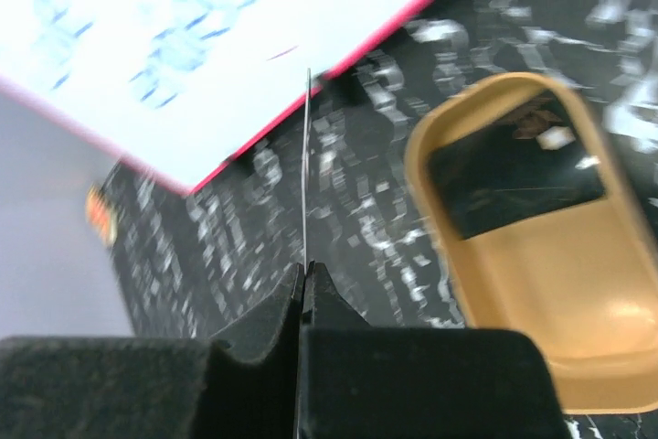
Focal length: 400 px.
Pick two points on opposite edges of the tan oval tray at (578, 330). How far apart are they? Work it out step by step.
Actual size: about 18.8 cm
Edge pixels: (469, 89), (623, 412)
Apparent size = sqrt((623 - 469)^2 + (412 - 89)^2) = 358 px
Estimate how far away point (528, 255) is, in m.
0.255
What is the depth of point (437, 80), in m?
0.281
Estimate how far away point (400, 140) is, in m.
0.310
